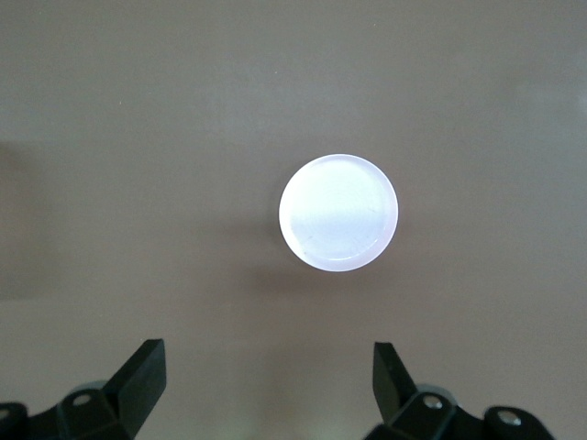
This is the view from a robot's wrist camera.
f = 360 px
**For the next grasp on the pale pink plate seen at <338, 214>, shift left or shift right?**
right

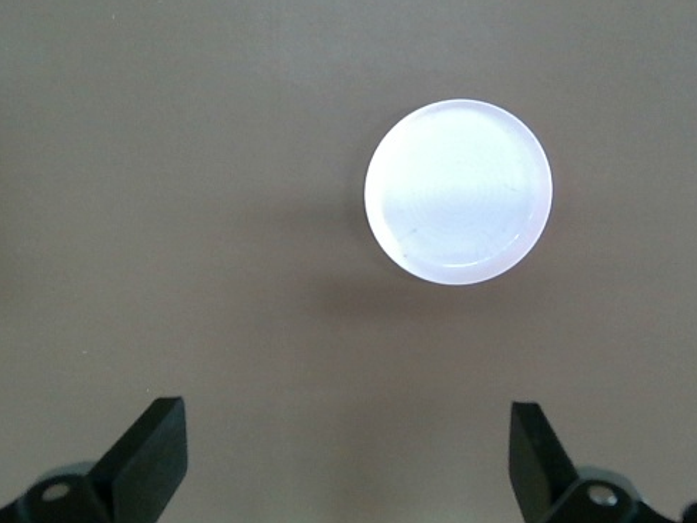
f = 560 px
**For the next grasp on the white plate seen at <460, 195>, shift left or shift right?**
right

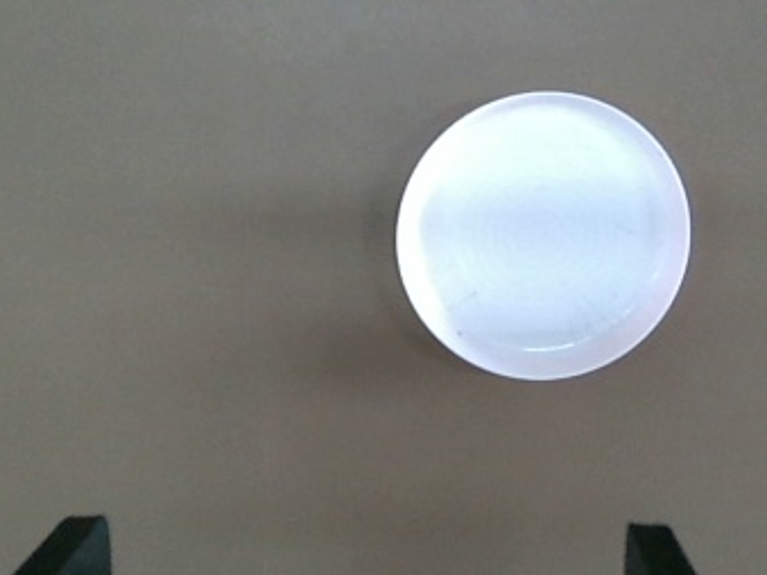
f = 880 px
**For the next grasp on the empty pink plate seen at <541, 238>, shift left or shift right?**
right

